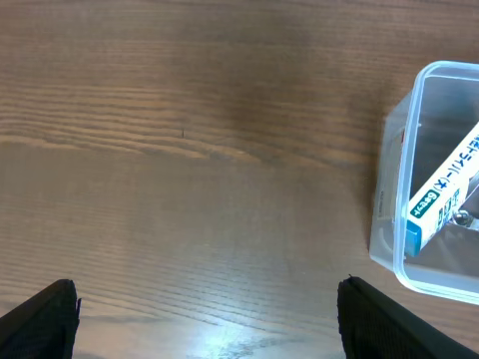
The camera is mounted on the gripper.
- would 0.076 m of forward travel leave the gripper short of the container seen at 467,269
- yes
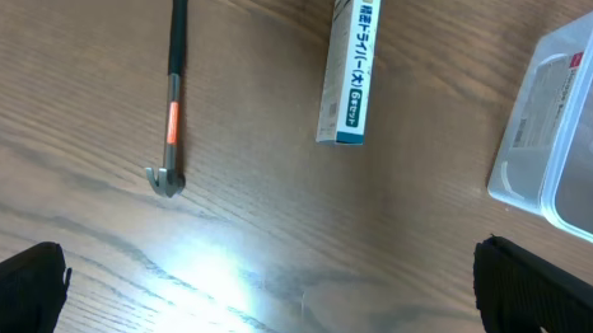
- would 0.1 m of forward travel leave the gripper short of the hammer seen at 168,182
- yes
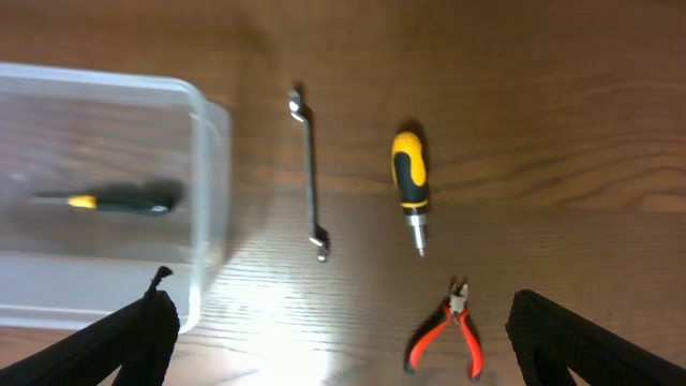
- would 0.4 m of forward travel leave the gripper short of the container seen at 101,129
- no
